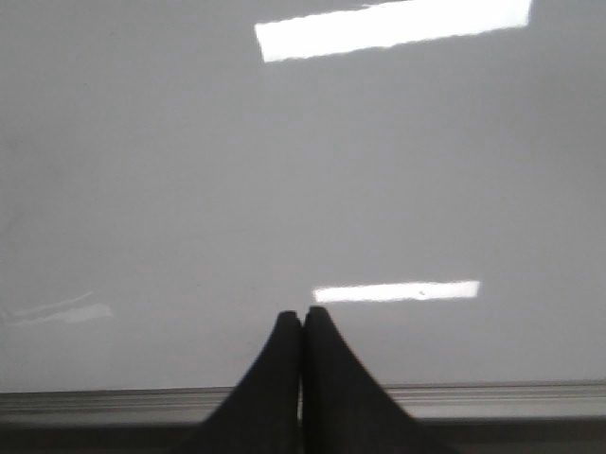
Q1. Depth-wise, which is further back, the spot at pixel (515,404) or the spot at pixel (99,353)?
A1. the spot at pixel (99,353)

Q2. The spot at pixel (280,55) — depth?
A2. 29 centimeters

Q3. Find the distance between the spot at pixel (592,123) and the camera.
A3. 26 centimeters

